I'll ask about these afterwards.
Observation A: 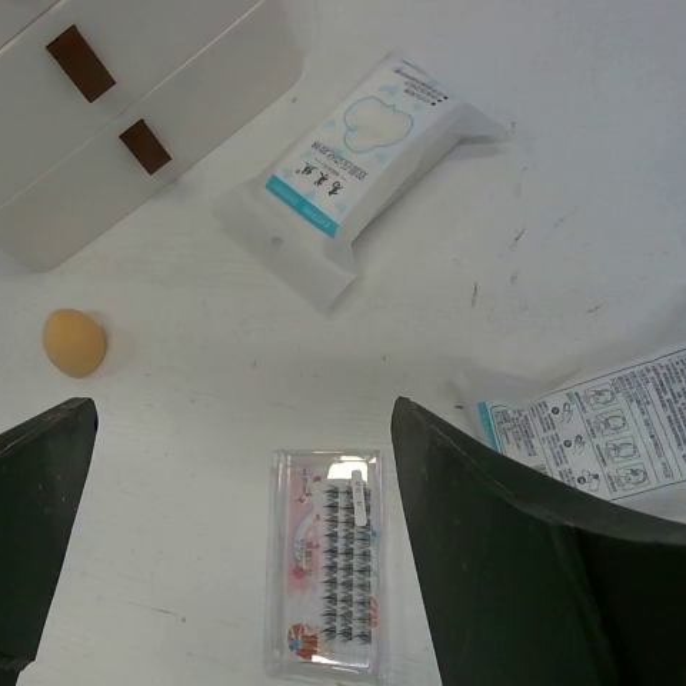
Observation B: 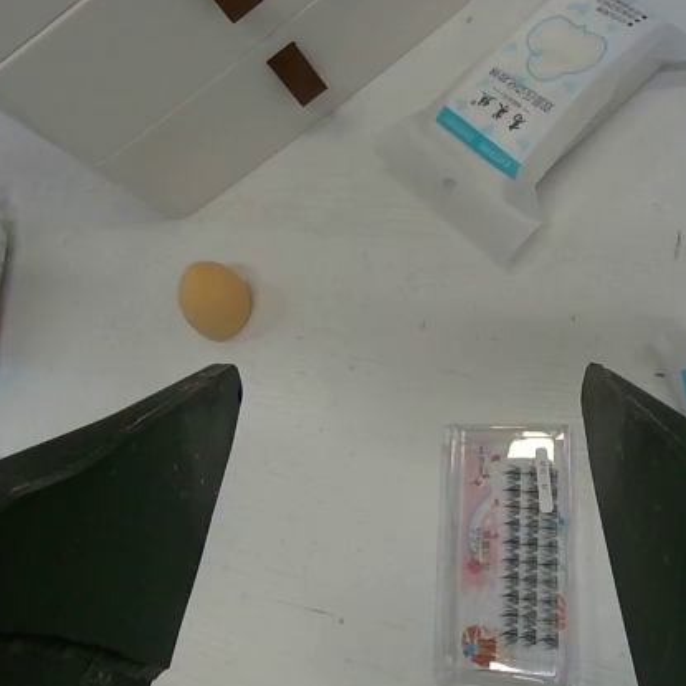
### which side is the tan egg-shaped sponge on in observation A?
Left.

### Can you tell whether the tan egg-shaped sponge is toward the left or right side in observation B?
Left.

